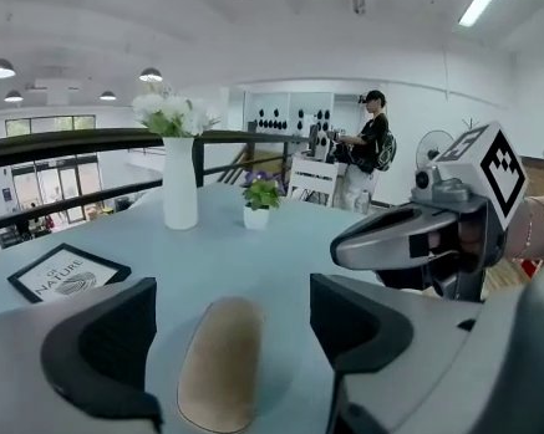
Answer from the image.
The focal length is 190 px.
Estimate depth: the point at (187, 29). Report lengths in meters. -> Somewhere near 2.452 m.
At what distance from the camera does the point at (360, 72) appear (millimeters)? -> About 2593 mm from the camera.
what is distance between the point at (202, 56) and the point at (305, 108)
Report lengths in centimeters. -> The distance is about 287.4 cm.
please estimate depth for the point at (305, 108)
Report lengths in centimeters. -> 436.7 cm or so.
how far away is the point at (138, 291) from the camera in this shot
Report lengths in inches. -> Approximately 2.5 in.
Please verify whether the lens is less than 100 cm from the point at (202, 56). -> no
